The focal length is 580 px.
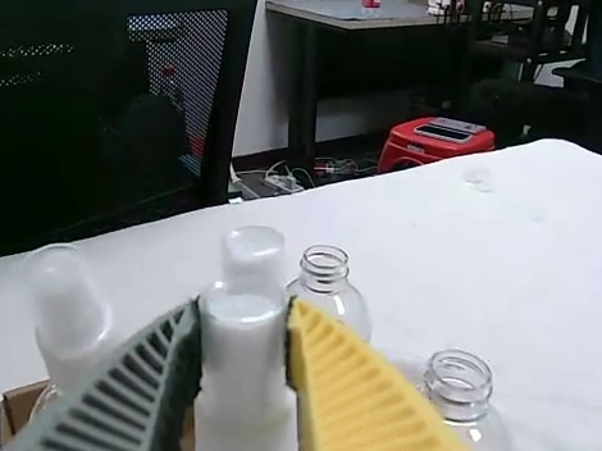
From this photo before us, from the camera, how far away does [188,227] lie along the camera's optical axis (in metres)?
0.521

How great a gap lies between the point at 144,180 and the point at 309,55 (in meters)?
1.731

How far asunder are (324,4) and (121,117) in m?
1.849

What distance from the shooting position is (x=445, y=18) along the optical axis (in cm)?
207.9

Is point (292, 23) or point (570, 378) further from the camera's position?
point (292, 23)

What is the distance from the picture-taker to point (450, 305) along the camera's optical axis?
41.7 centimetres

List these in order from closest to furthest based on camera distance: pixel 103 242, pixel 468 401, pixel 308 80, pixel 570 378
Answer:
pixel 468 401
pixel 570 378
pixel 103 242
pixel 308 80

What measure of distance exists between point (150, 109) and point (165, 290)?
267 millimetres

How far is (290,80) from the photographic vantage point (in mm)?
2458

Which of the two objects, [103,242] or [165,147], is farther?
[165,147]

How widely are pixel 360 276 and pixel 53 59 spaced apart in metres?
0.341

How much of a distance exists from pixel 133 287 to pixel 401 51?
2259 millimetres

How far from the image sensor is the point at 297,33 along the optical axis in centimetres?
238.3

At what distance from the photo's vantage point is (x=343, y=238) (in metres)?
0.504

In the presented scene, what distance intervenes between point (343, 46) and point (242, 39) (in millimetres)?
1822

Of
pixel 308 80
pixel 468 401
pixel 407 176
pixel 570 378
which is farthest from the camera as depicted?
pixel 308 80

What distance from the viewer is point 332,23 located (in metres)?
1.988

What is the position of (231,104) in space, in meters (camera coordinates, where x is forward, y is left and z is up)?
(0.676, 0.083, 0.144)

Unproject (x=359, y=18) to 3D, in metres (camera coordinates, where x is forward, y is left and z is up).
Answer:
(1.956, -0.198, 0.704)

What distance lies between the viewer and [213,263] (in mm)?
466

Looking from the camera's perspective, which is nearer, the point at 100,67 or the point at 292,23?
the point at 100,67

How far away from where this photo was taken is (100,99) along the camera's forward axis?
0.573 metres

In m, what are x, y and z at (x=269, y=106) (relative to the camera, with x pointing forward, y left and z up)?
(2.464, 0.135, 0.511)
